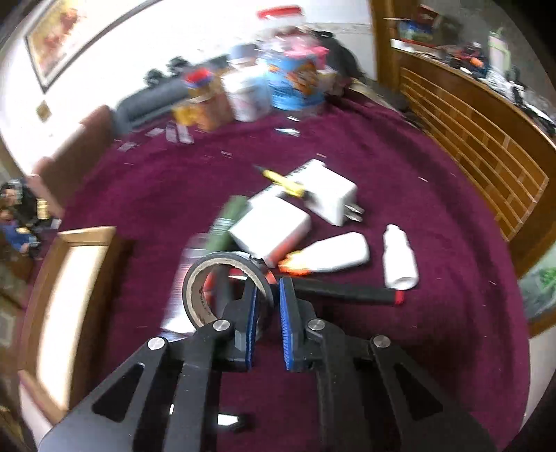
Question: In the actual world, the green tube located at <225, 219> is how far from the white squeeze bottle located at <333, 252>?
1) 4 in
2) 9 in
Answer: 1)

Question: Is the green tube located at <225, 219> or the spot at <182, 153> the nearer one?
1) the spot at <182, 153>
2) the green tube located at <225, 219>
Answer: 2)

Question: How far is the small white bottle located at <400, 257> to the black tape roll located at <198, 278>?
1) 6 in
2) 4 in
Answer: 1)

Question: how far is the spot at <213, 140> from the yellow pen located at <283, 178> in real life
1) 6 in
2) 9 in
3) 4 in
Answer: 2)

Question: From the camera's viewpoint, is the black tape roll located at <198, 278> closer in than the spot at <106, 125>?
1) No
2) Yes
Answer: 2)

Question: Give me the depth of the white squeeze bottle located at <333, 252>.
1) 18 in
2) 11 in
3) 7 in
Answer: 3)

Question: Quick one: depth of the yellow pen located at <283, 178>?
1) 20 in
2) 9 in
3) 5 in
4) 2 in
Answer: 2)

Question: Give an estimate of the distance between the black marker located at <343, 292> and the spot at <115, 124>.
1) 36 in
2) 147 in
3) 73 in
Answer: 3)

